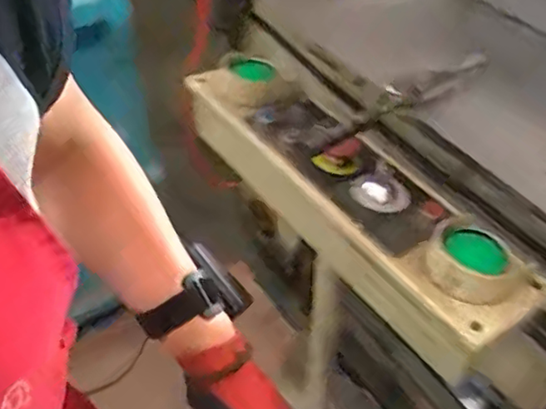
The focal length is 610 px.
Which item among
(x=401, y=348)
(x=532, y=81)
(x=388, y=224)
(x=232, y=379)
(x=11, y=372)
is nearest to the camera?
(x=11, y=372)

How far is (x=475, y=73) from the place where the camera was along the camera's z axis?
806 mm

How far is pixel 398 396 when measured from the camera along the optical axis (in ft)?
4.090

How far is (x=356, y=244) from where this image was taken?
2.272 feet

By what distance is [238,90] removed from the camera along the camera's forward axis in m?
0.817

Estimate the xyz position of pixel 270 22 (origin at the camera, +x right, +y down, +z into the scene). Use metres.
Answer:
(-0.005, -0.316, 1.059)

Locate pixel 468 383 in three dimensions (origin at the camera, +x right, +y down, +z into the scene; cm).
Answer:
(37.9, 34.8, 118.3)

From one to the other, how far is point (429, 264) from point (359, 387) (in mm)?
732

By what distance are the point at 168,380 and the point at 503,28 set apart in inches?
37.85

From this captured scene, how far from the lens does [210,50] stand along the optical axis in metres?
1.181

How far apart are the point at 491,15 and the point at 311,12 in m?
0.294

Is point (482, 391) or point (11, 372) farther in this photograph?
point (482, 391)

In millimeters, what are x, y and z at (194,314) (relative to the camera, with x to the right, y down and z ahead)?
(-57, 81, 447)

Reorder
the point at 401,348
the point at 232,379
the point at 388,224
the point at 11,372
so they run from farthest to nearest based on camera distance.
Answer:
the point at 401,348, the point at 388,224, the point at 232,379, the point at 11,372

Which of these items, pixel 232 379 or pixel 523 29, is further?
pixel 523 29

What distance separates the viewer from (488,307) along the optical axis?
605 mm

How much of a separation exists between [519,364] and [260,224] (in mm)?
756

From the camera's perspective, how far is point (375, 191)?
2.345 feet

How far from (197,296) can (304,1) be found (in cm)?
70.2

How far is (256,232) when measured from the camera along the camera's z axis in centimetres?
151.9

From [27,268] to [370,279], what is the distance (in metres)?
0.543

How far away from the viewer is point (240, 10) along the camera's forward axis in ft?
3.649

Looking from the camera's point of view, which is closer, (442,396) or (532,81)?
(532,81)
